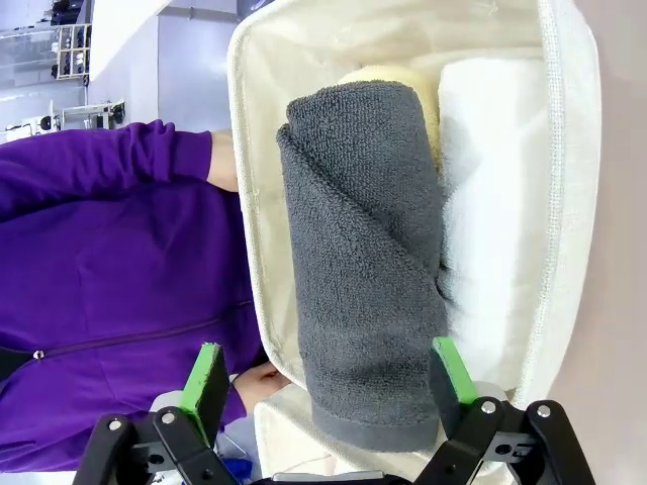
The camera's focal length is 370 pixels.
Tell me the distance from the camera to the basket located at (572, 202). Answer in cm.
12.9
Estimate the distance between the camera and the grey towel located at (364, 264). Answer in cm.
16.9
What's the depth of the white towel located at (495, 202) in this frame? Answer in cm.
18.3
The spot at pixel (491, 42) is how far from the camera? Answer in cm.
19.9
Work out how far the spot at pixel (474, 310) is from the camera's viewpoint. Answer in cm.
20.2
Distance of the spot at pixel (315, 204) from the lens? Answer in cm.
17.3
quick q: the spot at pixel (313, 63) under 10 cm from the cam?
No
